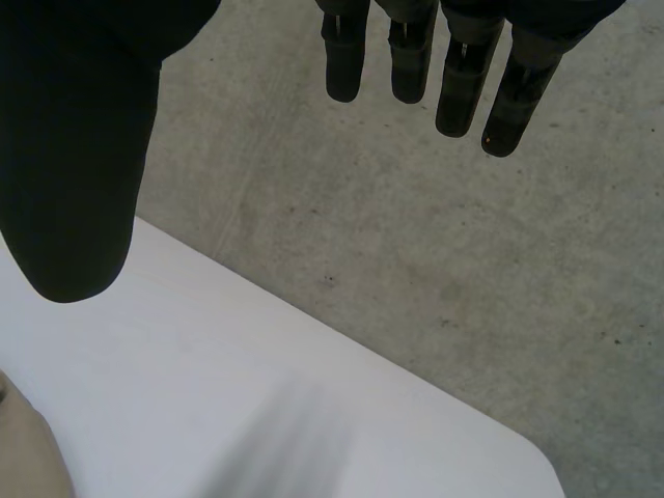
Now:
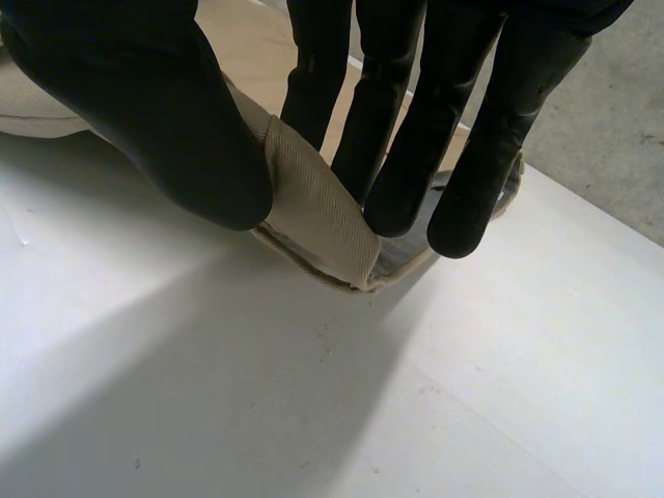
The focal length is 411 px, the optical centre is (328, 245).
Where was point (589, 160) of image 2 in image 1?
[408, 340]
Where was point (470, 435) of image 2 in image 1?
out of view
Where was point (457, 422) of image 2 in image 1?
out of view
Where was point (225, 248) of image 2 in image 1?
out of view
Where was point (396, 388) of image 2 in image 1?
out of view
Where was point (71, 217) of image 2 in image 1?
out of view
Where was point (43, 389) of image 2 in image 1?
out of view
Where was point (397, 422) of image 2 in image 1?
out of view
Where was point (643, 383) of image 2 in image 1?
out of view
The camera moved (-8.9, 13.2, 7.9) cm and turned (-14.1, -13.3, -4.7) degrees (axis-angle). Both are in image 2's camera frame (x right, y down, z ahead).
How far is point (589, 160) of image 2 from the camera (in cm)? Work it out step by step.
Same point in image 1: (408, 340)
Lens distortion: small
With the camera's turn undone = (408, 340) rotated by (14.1, 13.3, 4.7) degrees = (506, 251)
Parallax in y = 251 - 160 = 91 px
Pixels from centre = 251 - 245 = 6 px
Depth = (focal length × move down - pixels from centre × move ahead) / parallax = (411 × 13.2 - 6 × 7.9) / 91 = (5425.2 - 47.4) / 91 = 5377.8 / 91 = 59.1 cm
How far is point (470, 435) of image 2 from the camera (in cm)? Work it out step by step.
Same point in image 1: out of view, so can't triangulate
Estimated depth ≈ 16.1 cm
